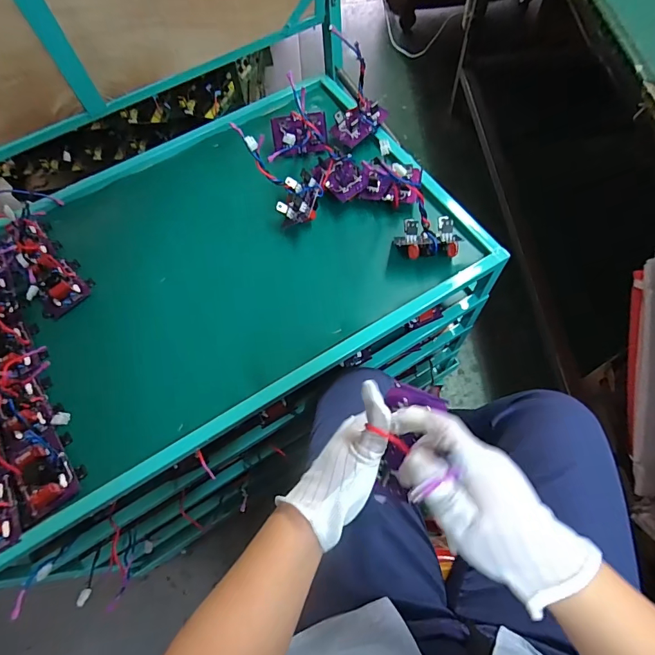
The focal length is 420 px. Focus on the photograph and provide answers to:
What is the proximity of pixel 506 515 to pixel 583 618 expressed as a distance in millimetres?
80

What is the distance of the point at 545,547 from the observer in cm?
27.9

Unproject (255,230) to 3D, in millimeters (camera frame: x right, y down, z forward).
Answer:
(-122, -163, 709)

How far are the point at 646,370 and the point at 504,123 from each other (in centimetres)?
83.1

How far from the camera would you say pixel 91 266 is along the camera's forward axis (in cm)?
70.4

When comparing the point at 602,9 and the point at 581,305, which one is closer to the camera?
the point at 602,9

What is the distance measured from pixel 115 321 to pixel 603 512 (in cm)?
72.2

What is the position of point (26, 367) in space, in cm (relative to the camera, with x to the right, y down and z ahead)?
(-43.8, 5.7, 61.1)

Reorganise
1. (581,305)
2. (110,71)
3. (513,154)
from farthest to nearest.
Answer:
(513,154) → (581,305) → (110,71)

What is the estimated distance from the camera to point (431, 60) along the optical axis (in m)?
1.572

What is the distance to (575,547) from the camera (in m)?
0.288

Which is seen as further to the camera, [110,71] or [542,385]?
[542,385]

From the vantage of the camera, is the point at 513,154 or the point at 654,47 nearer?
the point at 654,47

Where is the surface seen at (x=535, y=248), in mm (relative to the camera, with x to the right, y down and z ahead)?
(568, -215, 1148)

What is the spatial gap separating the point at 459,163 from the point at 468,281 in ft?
3.340

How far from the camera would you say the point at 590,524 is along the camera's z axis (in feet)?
1.616

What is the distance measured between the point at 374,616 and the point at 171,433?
342mm

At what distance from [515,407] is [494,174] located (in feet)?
2.949

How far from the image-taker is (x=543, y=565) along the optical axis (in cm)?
27.0

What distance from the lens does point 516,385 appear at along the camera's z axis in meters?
1.175

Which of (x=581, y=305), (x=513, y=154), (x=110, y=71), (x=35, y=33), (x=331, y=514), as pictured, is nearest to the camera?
(x=331, y=514)

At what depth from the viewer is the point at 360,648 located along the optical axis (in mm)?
385

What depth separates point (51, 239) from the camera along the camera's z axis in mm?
745
